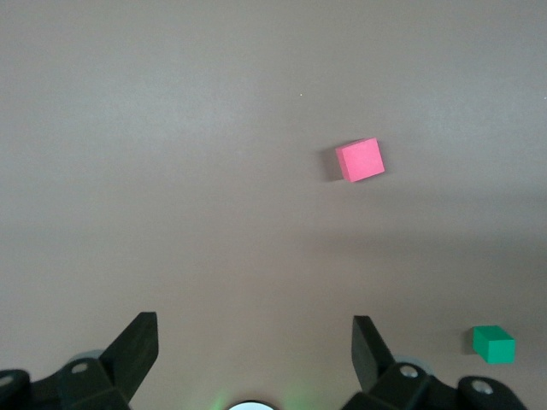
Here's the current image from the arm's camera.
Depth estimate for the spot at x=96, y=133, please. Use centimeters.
60.5 cm

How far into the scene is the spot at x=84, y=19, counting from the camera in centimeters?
56.9 cm

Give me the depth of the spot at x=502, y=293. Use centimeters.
65.5 cm

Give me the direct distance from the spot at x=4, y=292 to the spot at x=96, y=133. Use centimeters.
38.2 cm

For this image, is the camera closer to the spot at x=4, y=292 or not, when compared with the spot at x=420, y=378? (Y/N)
N

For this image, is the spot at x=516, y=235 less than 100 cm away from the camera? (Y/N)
Y

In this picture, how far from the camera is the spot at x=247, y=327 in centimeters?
67.4 cm

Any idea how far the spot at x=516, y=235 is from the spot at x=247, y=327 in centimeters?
55.7 cm

